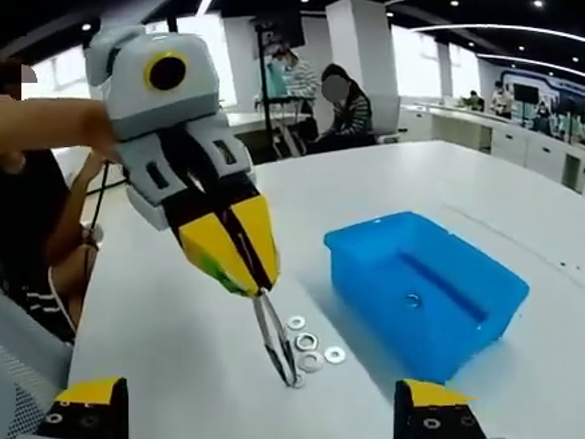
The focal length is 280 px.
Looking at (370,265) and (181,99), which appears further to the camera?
(370,265)

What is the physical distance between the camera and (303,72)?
198.5cm

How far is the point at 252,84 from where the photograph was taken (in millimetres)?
4112

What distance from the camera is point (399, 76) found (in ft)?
14.56

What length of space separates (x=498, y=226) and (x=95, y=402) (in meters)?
0.50

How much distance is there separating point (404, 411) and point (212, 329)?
0.19 metres

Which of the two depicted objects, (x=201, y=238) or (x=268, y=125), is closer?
(x=201, y=238)

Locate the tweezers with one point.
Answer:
(276, 337)

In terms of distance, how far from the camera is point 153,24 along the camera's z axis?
123.72 inches

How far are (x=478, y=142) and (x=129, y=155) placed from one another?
12.771ft

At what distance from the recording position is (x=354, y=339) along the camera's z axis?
0.695ft

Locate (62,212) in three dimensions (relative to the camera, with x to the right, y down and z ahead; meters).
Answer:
(-0.608, -0.042, 0.572)

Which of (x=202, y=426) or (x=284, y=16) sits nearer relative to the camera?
(x=202, y=426)

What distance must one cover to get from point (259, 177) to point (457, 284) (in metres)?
0.49

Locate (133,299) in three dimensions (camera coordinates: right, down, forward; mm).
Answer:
(-179, 86, 272)

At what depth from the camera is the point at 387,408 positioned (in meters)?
0.15

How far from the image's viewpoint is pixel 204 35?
354.9 centimetres

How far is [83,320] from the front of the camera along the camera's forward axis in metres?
0.24
